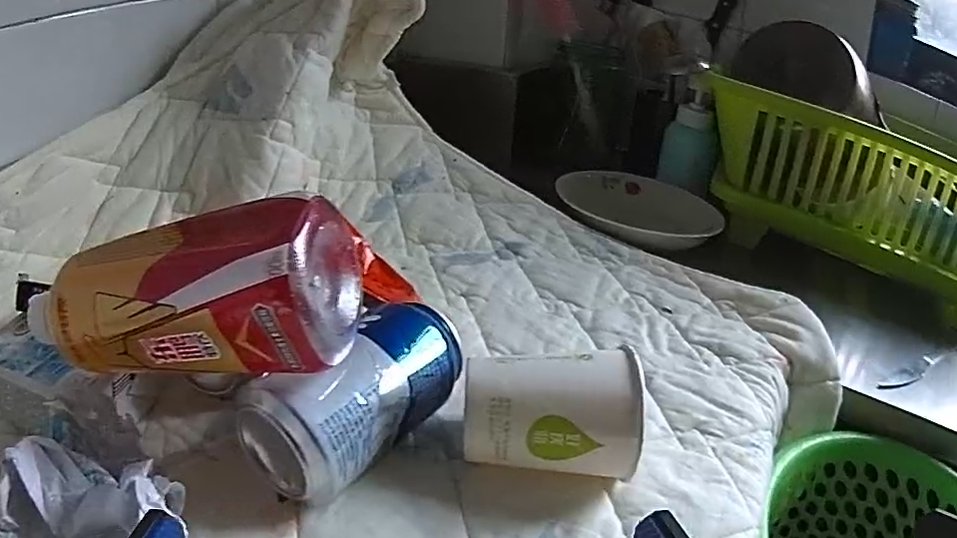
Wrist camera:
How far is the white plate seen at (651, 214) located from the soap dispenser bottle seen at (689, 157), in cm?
10.8
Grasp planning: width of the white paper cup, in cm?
5.4
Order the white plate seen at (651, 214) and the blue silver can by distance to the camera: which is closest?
blue silver can
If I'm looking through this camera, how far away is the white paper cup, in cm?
27.3
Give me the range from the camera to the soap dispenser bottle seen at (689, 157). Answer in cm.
66.0
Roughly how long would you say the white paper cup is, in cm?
8.3
